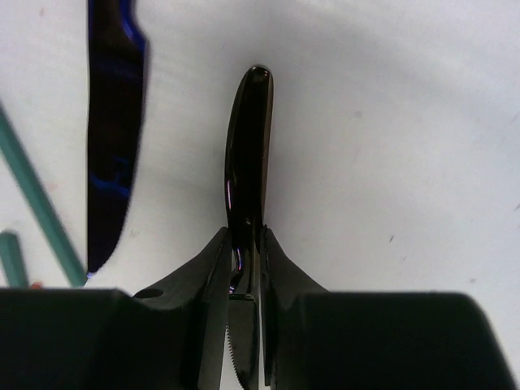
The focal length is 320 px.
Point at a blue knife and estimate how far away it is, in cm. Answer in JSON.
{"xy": [114, 122], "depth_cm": 12.2}
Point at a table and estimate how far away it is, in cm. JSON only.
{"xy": [391, 122], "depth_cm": 12.7}
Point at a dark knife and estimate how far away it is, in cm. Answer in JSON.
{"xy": [249, 147], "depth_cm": 12.5}
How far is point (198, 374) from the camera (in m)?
0.070
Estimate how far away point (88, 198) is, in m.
0.139
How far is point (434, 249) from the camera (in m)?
0.163
